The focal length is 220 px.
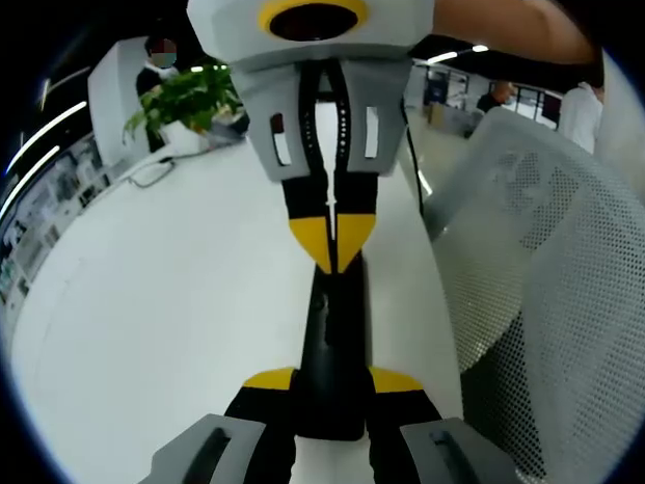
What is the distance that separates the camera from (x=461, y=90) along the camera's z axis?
3088mm

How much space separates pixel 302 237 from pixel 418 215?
16.4cm

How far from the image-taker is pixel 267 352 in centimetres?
13.5

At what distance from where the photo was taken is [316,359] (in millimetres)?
118

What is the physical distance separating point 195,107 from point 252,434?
66.0cm

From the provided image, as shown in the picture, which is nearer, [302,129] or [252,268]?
[302,129]

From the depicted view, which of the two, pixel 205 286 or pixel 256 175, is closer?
pixel 205 286

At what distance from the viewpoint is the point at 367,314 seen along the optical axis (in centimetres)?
15.1

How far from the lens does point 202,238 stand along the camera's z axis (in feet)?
0.778

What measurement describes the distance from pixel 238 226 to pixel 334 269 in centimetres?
15.0

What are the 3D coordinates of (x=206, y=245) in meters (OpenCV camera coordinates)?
(-0.133, 0.002, 0.226)

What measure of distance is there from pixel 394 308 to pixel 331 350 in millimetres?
58

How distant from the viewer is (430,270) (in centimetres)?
17.4

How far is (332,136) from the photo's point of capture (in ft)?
1.680

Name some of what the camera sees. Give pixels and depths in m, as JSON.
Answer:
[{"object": "white table", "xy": [167, 302], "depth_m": 0.169}, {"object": "green potted plant", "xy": [193, 95], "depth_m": 0.403}, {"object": "slim black remote control", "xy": [333, 344], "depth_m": 0.124}]

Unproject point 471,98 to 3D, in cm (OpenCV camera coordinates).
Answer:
(293.7, -303.1, 298.5)

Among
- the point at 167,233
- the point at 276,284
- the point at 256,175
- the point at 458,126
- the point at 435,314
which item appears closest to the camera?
the point at 435,314

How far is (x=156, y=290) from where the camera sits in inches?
7.10
